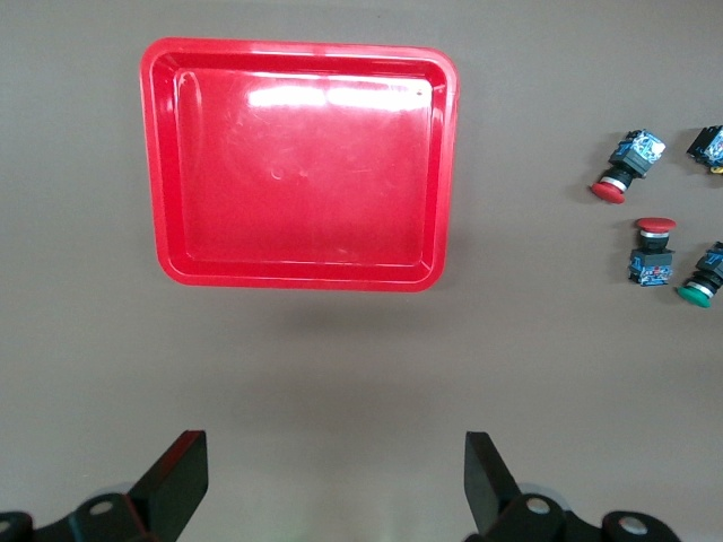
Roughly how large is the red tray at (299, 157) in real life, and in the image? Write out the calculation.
Physical size ≈ 33.2 cm
Opposite edges: (148, 159), (451, 172)
Apparent size = sqrt((451 - 148)^2 + (172 - 159)^2) = 303 px
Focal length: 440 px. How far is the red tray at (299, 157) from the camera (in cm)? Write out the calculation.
Depth = focal length * physical size / apparent size = 440 * 33.2 / 303 = 48.2 cm
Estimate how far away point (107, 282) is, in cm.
54.5
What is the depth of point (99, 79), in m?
0.48
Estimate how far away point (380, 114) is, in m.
0.49
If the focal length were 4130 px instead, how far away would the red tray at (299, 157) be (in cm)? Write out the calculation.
Depth = focal length * physical size / apparent size = 4130 * 33.2 / 303 = 452.5 cm
